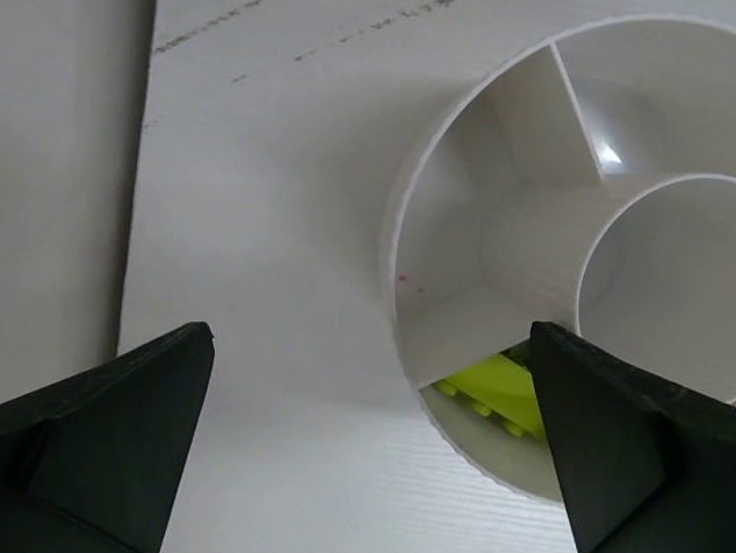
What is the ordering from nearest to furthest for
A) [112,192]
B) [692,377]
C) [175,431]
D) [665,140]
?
[175,431], [692,377], [665,140], [112,192]

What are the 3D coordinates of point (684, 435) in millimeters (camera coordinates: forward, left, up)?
(71, -43, -22)

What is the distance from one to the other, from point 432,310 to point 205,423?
0.123m

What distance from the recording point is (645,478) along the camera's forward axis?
0.082m

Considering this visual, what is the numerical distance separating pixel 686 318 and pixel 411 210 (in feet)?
0.354

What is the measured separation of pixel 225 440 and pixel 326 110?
15.9cm

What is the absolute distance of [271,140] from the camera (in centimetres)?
23.4

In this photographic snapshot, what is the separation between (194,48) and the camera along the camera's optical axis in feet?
0.742

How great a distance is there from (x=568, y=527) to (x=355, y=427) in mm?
125

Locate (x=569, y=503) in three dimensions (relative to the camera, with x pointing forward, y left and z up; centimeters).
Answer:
(11.8, -4.5, -5.1)

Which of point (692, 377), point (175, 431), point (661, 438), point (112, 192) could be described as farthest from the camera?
point (112, 192)

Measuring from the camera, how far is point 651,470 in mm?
80

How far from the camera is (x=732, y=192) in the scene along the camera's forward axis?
129 mm

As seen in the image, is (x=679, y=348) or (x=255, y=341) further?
(x=255, y=341)

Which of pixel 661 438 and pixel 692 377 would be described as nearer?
pixel 661 438

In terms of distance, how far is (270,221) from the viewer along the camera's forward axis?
23.9cm

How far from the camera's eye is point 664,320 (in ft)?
0.584

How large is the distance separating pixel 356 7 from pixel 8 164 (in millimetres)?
162

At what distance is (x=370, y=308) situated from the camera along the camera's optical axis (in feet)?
0.814

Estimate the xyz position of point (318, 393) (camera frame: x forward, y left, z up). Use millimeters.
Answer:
(254, 23, -55)

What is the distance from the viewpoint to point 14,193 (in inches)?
9.14
